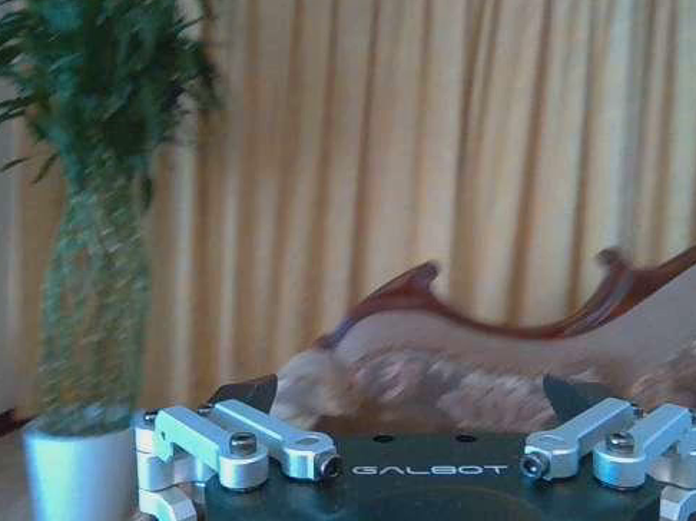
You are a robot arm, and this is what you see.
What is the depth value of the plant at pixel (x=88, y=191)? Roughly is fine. Depth: 173 cm.
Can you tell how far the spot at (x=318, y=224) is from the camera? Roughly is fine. Its depth is about 236 cm.
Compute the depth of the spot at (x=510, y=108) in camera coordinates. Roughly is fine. Depth: 222 cm.
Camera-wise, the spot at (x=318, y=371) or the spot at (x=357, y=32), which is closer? Pretty sure it's the spot at (x=318, y=371).
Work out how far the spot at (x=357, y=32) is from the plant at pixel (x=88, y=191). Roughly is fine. About 122 cm apart.
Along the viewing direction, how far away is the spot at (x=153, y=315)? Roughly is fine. About 244 cm from the camera.
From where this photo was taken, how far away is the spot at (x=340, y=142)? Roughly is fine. 232 cm, roughly.
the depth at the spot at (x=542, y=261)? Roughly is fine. The camera is 222 cm from the spot at (x=542, y=261).
